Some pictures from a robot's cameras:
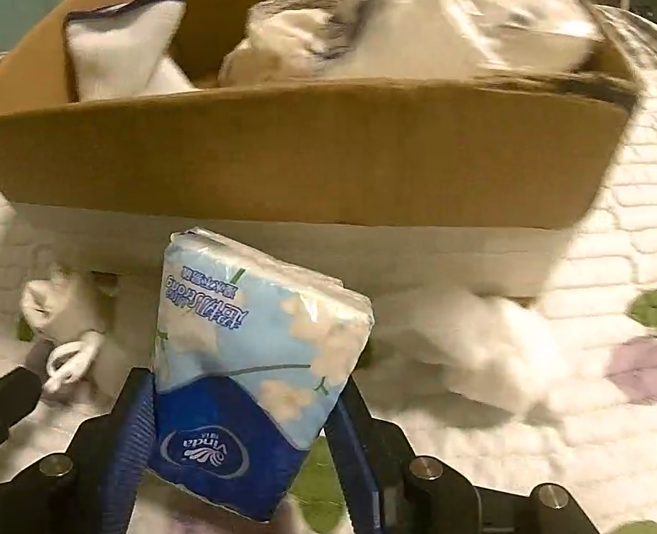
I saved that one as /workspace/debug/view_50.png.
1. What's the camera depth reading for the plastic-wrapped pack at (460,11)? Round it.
about 4 in
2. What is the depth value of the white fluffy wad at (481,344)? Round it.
about 6 in
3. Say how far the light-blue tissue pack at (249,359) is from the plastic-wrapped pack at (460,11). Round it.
about 4 in
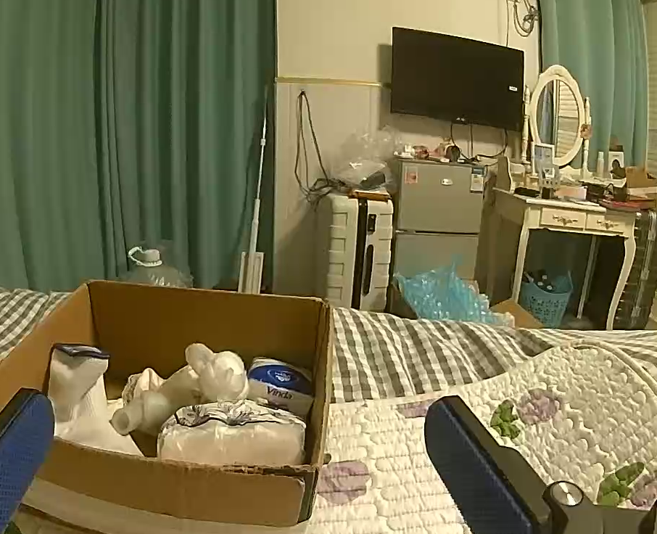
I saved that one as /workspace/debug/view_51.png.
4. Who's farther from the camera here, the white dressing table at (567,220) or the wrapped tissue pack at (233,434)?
the white dressing table
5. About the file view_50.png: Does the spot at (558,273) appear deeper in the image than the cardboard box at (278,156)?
yes
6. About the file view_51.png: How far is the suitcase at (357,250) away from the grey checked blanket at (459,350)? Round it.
about 53 in
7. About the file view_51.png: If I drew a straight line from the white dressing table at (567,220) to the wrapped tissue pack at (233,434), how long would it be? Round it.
about 81 in
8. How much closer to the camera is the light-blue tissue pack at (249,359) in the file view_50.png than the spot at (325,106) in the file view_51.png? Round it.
78 in
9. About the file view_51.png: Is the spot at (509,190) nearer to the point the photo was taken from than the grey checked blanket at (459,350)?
no
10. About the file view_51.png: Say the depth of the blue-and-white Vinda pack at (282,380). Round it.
about 13 in
